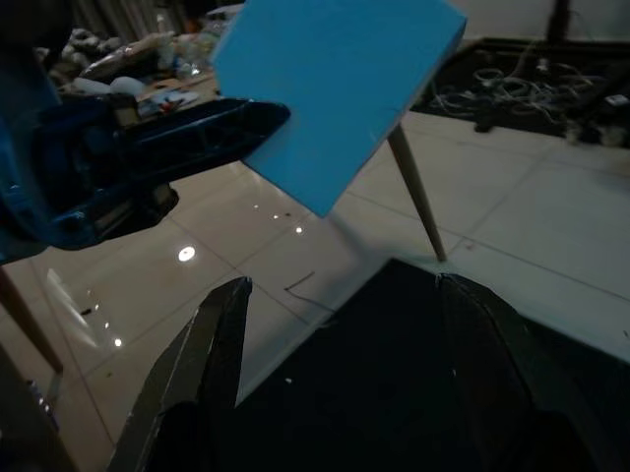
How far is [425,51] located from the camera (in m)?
0.197

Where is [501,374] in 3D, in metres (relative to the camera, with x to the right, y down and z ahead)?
(0.035, 0.027, 0.075)

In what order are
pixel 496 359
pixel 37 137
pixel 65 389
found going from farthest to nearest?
pixel 65 389 > pixel 37 137 > pixel 496 359

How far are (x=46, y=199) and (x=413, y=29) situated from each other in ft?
0.613

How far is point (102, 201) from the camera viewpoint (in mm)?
183

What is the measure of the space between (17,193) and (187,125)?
2.96 inches

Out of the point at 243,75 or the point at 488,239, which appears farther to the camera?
the point at 488,239

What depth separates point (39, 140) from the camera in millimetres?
169

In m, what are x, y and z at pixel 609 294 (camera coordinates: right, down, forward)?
(0.719, 0.157, 0.967)

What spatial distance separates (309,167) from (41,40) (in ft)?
0.477

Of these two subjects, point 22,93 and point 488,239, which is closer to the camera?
point 22,93

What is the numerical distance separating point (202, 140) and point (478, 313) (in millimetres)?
155

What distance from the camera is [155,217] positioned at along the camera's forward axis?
8.24 inches

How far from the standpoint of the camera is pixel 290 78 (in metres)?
0.203

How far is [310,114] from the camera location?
20.5cm

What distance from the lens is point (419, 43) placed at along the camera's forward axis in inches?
7.76

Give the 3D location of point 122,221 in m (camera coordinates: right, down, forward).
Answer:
(-0.093, -0.004, 0.195)

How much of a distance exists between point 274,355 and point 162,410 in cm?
100.4

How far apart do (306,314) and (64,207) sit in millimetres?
966

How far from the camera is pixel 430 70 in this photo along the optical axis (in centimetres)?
20.0

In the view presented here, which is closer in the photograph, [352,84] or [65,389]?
[352,84]

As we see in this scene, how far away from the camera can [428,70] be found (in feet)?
0.652

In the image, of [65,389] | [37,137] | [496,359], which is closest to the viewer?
[496,359]
